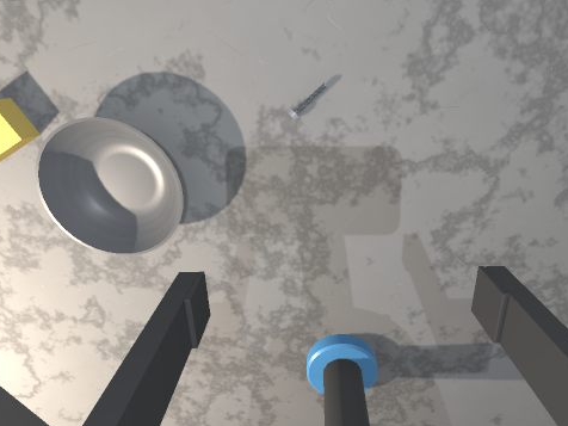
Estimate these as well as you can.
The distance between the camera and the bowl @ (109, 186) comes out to 399 millimeters.
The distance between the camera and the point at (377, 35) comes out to 324 millimeters.
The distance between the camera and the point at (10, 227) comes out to 433 millimeters.
